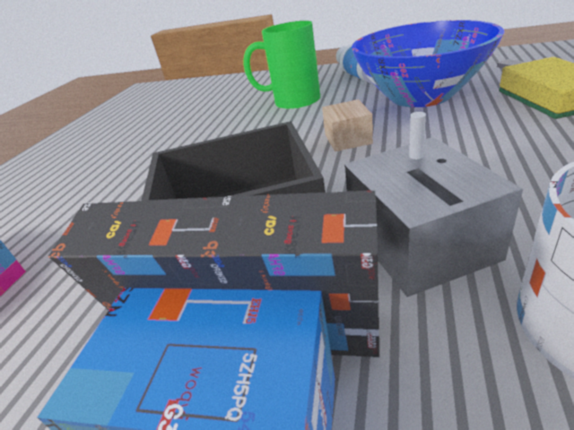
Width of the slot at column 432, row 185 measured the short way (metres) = 0.010 m
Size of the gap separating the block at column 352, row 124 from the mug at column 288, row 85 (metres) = 0.110 m
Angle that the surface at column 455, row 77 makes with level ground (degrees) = 57°
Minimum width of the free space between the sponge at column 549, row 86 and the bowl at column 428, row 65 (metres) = 0.026 m
